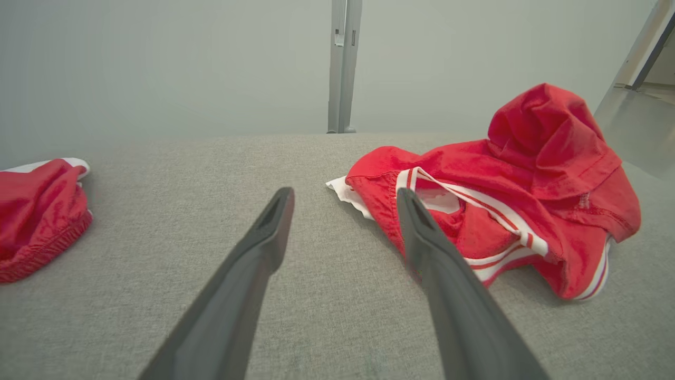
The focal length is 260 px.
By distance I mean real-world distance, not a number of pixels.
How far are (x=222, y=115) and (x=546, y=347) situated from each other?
0.670m

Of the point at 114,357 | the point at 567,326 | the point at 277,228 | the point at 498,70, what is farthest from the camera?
the point at 498,70

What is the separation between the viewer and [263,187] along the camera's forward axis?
0.287 m

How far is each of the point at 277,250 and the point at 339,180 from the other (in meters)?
0.204

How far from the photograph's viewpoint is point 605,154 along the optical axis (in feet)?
0.690

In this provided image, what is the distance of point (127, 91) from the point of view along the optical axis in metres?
0.530

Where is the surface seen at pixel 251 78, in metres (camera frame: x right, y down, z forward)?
(-0.190, -0.239, 0.584)

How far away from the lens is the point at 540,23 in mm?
678

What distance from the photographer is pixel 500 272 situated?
0.210 meters

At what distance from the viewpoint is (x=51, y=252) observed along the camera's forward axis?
19.3cm

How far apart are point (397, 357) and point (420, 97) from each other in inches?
27.49

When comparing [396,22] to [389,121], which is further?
[389,121]

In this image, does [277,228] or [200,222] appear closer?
[277,228]

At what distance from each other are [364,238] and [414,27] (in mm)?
587

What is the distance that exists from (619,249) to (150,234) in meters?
0.450

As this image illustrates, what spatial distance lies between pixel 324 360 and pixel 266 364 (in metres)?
0.036

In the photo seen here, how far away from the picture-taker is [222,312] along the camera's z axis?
6.1 cm

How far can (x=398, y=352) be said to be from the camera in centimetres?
16.6

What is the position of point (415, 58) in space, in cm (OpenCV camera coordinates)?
(20.7, -32.0, 65.8)

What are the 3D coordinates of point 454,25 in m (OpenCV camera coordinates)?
(0.295, -0.393, 0.626)

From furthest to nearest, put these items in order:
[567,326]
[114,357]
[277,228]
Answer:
[567,326], [114,357], [277,228]

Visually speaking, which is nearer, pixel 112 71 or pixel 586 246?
pixel 586 246

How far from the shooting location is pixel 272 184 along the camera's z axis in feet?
0.955
